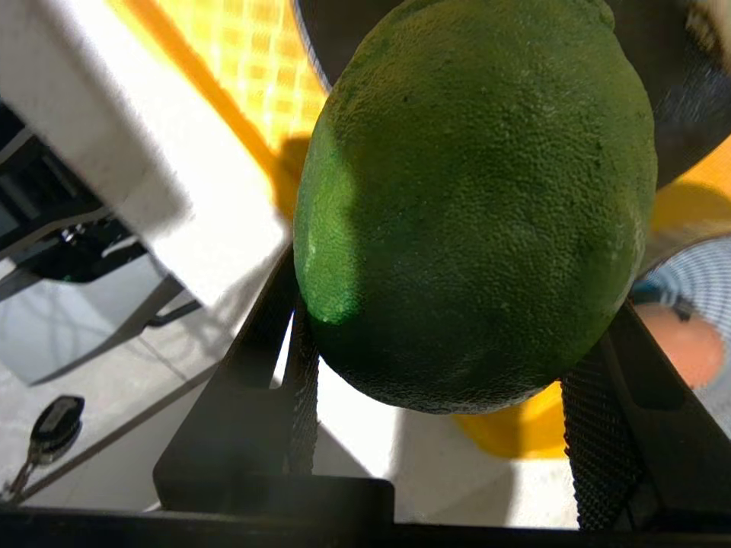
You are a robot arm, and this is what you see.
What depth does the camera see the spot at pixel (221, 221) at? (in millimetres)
Looks like 206 millimetres.

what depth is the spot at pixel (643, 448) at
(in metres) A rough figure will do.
Somewhere near 0.07 metres.

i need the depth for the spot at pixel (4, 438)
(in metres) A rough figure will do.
Estimated at 1.21 metres.

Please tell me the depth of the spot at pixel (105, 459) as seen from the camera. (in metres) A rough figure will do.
Roughly 1.13 metres from the viewpoint.

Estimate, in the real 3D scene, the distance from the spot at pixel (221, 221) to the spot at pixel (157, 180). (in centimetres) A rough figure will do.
It's about 3 centimetres.

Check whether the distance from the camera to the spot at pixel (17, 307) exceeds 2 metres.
No

